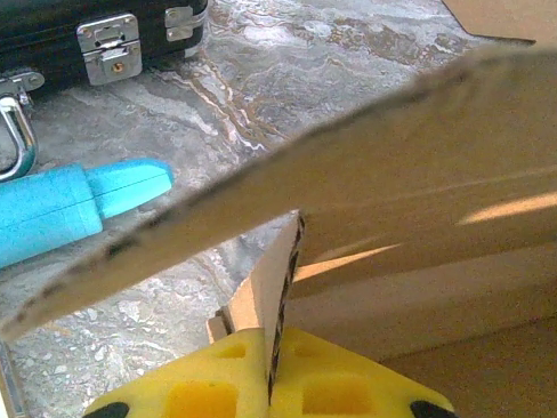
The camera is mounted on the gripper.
| range to the spot at (502, 21) | 311 mm. |
| range to the spot at (264, 318) | 87 mm. |
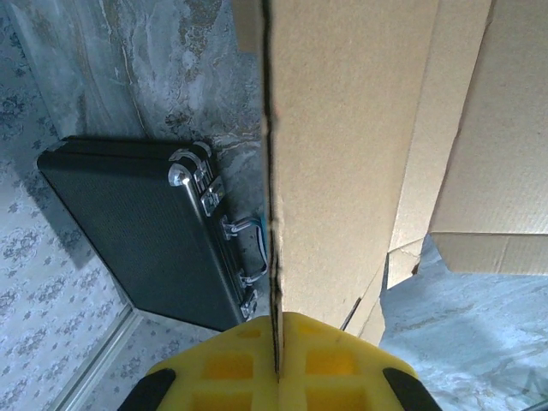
| range to the black case at (145, 231) | 382 mm. |
| range to the spot at (308, 362) | 69 mm. |
